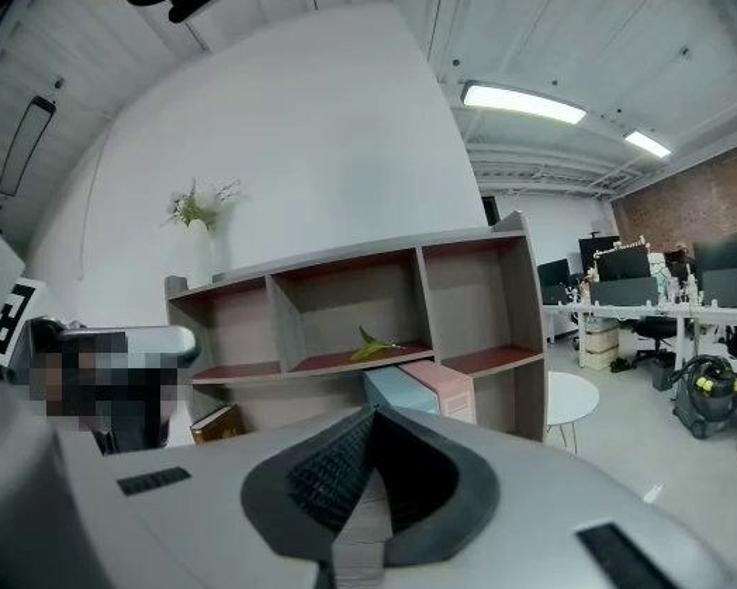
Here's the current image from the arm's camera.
Query: nearer the camera? point x=530, y=383 or the small round white table at x=566, y=399
Result: Point x=530, y=383.
Query: nearer the camera? point x=273, y=232 or the green leaf at x=372, y=347
Result: The green leaf at x=372, y=347.
Query: nearer the camera? point x=470, y=132 or point x=504, y=390
Result: Point x=504, y=390.
Query: nearer the camera? point x=542, y=169 or point x=380, y=245
Result: Point x=380, y=245.
